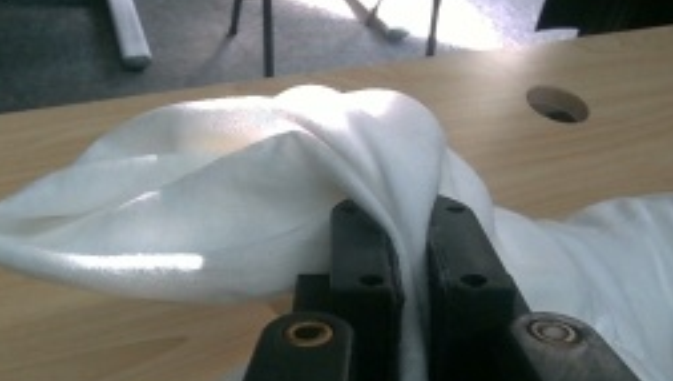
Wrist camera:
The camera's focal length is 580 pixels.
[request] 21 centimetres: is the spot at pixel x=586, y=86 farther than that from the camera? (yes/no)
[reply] Yes
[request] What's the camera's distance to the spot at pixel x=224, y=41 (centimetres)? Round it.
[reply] Roughly 165 centimetres
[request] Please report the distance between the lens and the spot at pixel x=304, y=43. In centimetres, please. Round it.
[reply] Roughly 169 centimetres
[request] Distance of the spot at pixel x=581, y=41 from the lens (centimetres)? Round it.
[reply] Roughly 54 centimetres
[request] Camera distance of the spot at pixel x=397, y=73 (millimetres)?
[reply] Roughly 459 millimetres
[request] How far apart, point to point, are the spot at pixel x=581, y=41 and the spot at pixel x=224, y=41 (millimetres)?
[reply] Roughly 1268 millimetres
